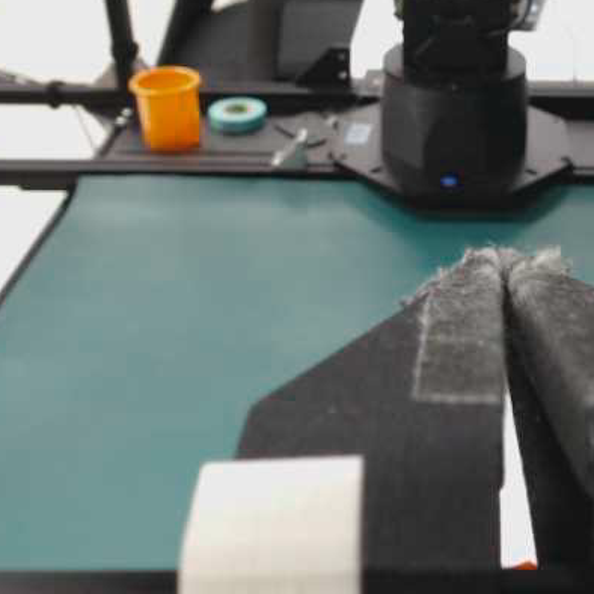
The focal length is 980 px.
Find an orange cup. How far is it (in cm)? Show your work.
Location: (166, 106)
Edges: (165, 67), (165, 153)
Size in the image = 153 - 67 = 86 px
True size ≈ 8.3 cm
Depth = focal length · true size / size in the image = 980 · 8.3 / 86 = 94.6 cm
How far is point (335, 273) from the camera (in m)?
0.723
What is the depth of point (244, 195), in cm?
83.0
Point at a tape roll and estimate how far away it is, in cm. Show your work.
Location: (237, 113)
Edges: (207, 116), (267, 116)
Size in the image = 267 - 207 = 60 px
True size ≈ 5.7 cm
Depth = focal length · true size / size in the image = 980 · 5.7 / 60 = 93.1 cm
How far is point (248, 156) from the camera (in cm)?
88.6
